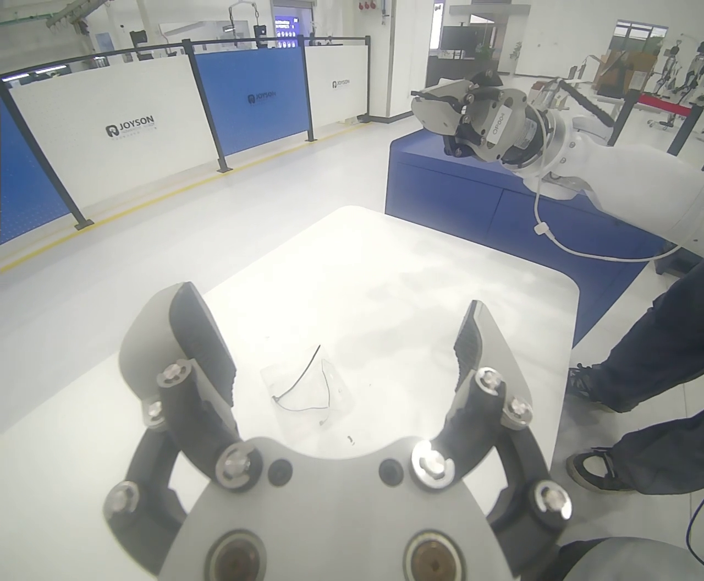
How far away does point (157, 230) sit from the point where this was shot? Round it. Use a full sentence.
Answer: The range from the camera to point (157, 230) is 7 feet.
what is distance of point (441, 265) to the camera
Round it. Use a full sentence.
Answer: The camera sees point (441, 265) at a depth of 2 feet.
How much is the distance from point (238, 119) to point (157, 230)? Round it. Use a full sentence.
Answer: Going straight from point (238, 119) to point (157, 230) covers 5 feet.
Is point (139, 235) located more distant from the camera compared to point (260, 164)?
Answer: No.
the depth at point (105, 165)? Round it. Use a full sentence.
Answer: Point (105, 165) lies at roughly 7 feet from the camera.
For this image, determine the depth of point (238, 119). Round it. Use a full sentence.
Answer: Point (238, 119) appears at a camera distance of 9 feet.
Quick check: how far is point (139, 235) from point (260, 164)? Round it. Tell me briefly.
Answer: Straight-line distance, point (139, 235) to point (260, 164): 5 feet.
